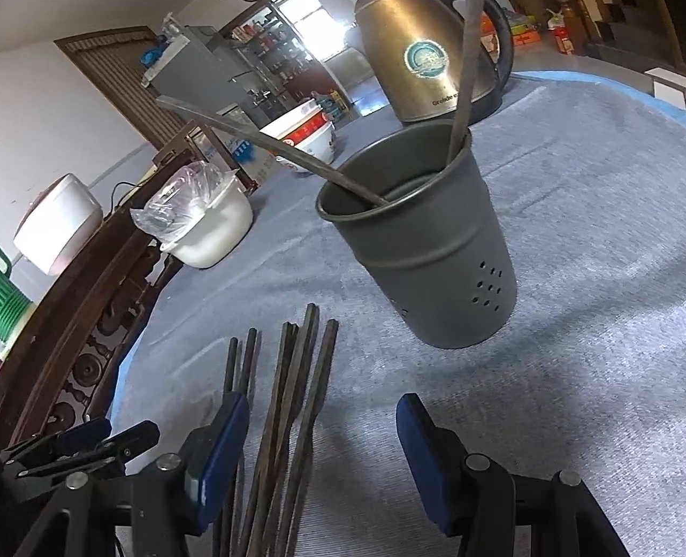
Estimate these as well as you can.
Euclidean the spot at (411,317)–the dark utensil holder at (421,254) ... 5 centimeters
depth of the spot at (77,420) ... 38 centimeters
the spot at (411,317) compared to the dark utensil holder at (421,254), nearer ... The dark utensil holder at (421,254)
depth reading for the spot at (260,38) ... 347 centimeters
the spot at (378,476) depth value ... 14 centimeters
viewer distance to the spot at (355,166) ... 18 centimeters
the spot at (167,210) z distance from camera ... 45 centimeters
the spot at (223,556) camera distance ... 14 centimeters
